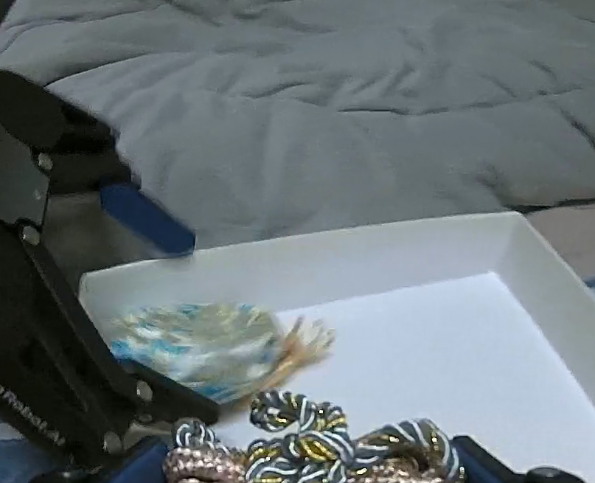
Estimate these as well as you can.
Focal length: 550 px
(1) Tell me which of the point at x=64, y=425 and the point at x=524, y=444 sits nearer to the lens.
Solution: point at x=64, y=425
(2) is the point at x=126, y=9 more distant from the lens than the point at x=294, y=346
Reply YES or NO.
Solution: YES.
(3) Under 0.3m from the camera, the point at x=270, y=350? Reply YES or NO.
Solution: YES.
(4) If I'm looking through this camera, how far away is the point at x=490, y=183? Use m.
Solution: 0.401
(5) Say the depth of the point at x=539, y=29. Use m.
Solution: 0.436
